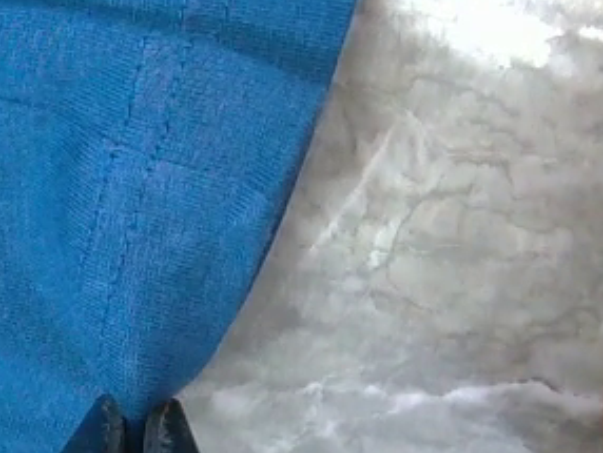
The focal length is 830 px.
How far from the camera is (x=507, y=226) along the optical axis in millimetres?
162

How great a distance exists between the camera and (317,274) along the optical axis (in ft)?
0.525

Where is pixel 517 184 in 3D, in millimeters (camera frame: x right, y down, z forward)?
(38, -7, 159)

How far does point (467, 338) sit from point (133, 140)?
0.248 ft

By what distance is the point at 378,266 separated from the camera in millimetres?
161

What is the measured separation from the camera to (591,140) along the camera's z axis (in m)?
0.159

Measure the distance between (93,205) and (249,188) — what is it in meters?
0.028

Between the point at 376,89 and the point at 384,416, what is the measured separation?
66 millimetres

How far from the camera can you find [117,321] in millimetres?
148

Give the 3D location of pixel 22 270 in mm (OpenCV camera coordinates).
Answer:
(-51, 8, 147)

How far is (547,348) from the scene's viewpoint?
170 mm

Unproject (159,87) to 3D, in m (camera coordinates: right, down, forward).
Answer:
(-0.024, -0.023, 0.142)

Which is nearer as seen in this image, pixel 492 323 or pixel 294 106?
pixel 294 106

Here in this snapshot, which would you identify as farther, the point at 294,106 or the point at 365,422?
the point at 365,422

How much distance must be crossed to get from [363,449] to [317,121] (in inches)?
2.73

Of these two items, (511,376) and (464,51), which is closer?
(464,51)

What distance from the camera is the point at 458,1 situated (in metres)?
0.148

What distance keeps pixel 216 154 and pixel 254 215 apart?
0.013 meters

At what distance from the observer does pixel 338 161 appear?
15.4 cm

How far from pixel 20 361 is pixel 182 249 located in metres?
0.039

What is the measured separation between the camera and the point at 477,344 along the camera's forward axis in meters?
0.169
